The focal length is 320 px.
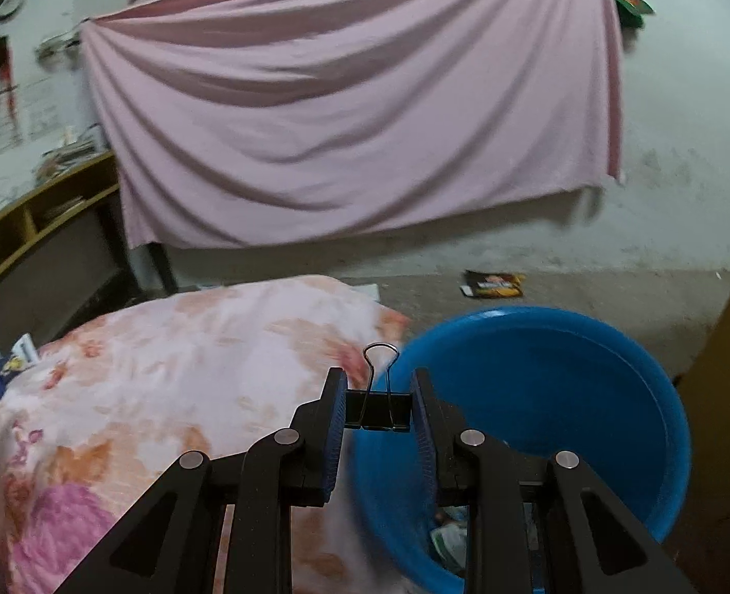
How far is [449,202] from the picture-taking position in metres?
0.903

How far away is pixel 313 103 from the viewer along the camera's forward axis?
792mm

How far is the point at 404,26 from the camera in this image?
0.630m

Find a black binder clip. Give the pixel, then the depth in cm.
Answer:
(378,411), 11.1 cm

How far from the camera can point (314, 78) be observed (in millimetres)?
740

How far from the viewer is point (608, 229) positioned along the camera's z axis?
3.068ft

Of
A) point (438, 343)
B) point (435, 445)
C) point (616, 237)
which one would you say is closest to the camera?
point (435, 445)

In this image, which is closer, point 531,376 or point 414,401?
point 414,401

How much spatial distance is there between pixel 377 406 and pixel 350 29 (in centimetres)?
96.0

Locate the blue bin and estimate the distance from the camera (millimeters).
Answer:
(557, 379), 277 millimeters

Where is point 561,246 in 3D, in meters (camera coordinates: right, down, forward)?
(0.737, -0.189, 1.015)

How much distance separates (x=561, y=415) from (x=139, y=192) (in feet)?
4.274

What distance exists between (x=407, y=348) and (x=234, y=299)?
0.160m

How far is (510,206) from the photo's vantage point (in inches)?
37.80

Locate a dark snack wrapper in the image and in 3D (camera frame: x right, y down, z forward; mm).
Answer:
[495, 284], at (464, -44, 1060)

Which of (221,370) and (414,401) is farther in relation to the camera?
(221,370)

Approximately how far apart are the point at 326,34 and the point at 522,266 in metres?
1.038

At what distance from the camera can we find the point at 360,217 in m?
0.937

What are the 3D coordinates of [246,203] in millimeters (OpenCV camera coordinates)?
(-380, -297, 934)

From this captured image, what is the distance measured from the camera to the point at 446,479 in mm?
63
